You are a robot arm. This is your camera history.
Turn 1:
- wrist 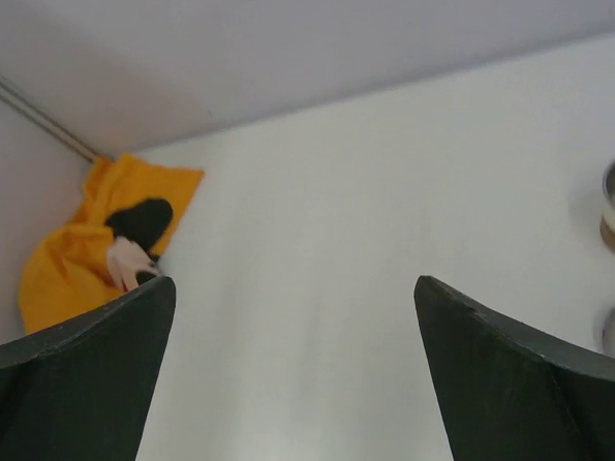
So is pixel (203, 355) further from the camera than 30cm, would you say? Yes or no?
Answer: Yes
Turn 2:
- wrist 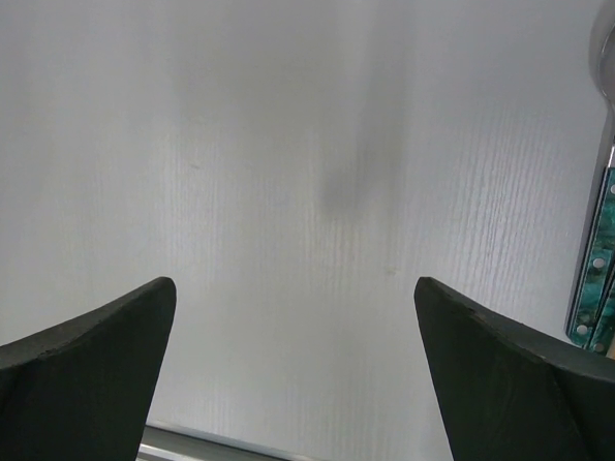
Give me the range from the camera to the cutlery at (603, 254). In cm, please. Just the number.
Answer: 25.0
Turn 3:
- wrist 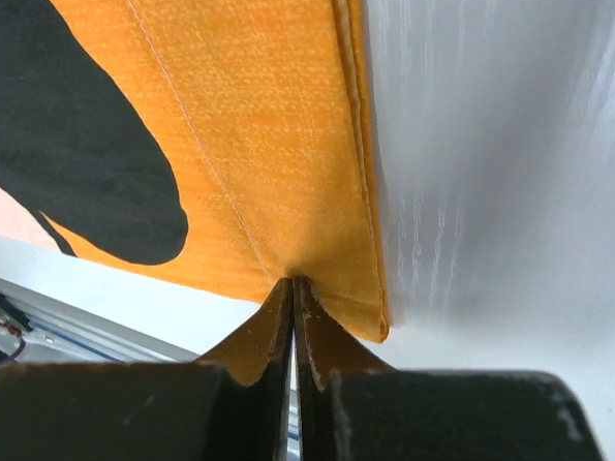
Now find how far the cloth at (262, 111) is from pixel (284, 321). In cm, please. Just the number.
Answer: 5.2
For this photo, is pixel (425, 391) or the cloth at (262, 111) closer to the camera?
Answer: pixel (425, 391)
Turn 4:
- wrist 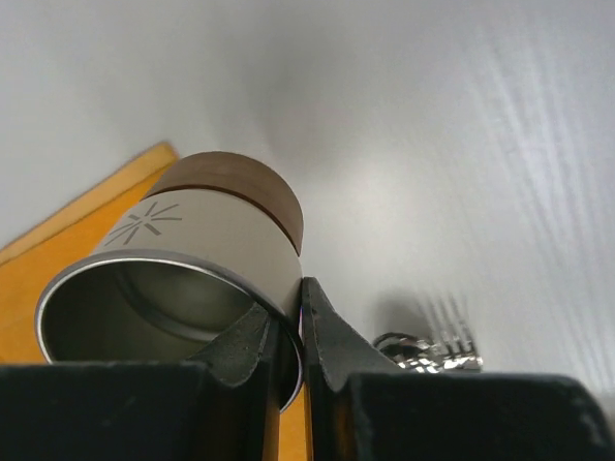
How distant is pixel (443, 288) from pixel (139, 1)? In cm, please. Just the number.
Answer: 22.7
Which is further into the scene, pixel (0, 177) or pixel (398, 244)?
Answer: pixel (0, 177)
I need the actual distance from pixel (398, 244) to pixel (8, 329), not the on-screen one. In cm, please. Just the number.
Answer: 34.6
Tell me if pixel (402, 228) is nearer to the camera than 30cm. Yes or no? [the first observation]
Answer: No
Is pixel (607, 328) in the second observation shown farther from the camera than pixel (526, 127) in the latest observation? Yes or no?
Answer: Yes
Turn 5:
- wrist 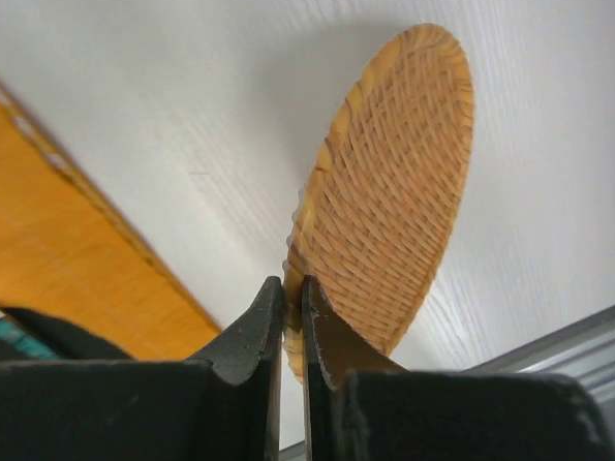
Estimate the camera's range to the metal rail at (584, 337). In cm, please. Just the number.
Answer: 35.6
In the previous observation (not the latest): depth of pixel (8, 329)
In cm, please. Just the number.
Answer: 35.1
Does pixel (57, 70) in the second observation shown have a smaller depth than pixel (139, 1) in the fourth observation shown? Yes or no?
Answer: No
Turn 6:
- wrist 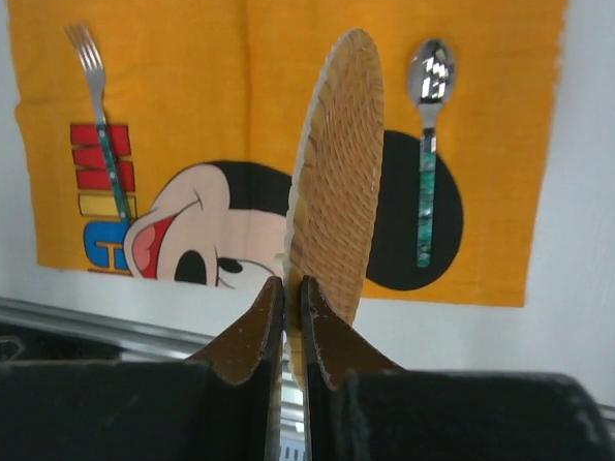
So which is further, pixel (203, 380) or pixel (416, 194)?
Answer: pixel (416, 194)
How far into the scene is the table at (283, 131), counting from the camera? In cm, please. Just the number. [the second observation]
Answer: 28.1
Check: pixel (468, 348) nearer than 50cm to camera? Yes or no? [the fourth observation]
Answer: Yes
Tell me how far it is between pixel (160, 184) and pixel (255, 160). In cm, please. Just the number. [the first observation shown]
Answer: 21.2
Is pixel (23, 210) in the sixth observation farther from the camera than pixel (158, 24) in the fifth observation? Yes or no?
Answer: Yes
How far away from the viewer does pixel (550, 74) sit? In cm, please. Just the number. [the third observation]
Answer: 6.4
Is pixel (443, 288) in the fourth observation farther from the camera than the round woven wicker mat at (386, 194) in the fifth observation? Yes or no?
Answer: Yes
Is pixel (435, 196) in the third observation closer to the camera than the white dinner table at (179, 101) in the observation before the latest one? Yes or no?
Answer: Yes
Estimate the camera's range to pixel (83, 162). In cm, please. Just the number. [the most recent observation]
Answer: 46.1
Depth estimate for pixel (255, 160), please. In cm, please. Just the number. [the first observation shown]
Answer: 66.8
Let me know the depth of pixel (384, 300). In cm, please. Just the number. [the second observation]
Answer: 29.2
